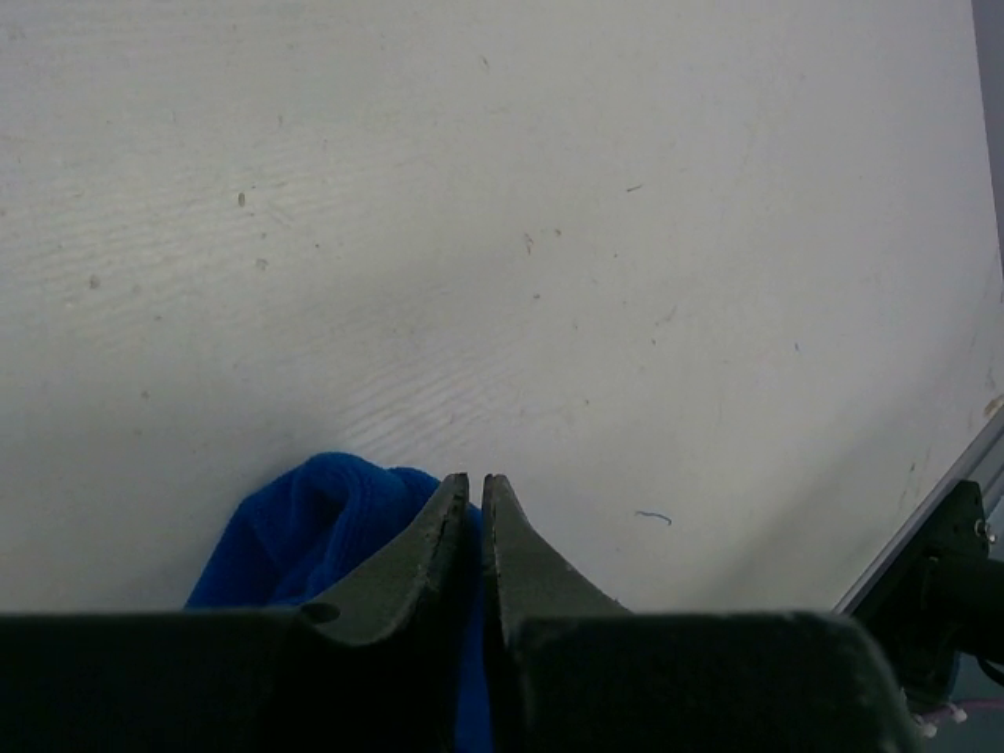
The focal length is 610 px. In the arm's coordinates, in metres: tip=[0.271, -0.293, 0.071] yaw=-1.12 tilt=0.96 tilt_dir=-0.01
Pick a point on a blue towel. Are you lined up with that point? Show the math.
Blue towel: pixel (311, 537)
Going straight down, the gripper lands at: (381, 453)
Error right in the picture ≈ -0.031 m
Error up in the picture ≈ -0.016 m
Picture right, in the arm's axes = (cos(yaw), sin(yaw)) = (cos(-1.12), sin(-1.12)) = (0.436, -0.900)
Picture up, in the arm's axes = (-sin(yaw), cos(yaw)) = (0.900, 0.436)
Move = error right · picture right + error up · picture up = -0.031 · (0.436, -0.900) + (-0.016) · (0.900, 0.436) = (-0.028, 0.021) m
Target = tip + move = (0.271, -0.293) + (-0.028, 0.021) = (0.243, -0.272) m
Distance to move = √((-0.028)² + 0.021²) = 0.035 m
Lined up (within 0.02 m)? 0.035 ≥ 0.02, so no
